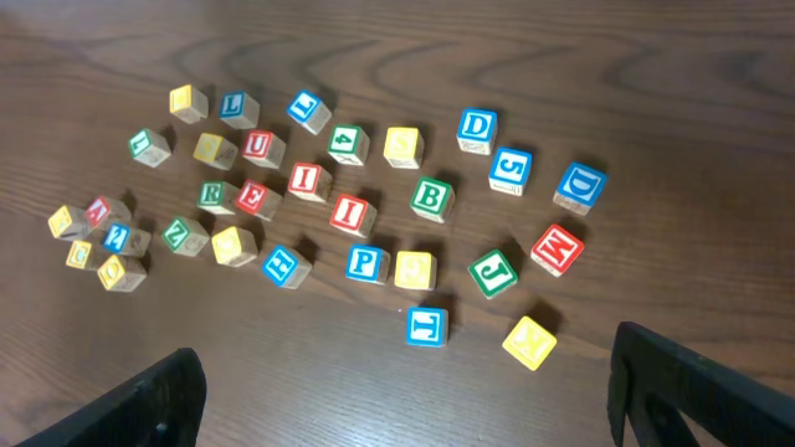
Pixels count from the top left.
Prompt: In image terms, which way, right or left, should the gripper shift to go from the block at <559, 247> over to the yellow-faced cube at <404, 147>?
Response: left

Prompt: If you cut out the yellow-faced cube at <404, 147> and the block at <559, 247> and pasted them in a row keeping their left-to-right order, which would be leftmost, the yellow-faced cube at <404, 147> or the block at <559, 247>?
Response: the yellow-faced cube

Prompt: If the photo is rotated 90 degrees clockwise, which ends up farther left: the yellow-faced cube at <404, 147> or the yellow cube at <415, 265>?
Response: the yellow cube

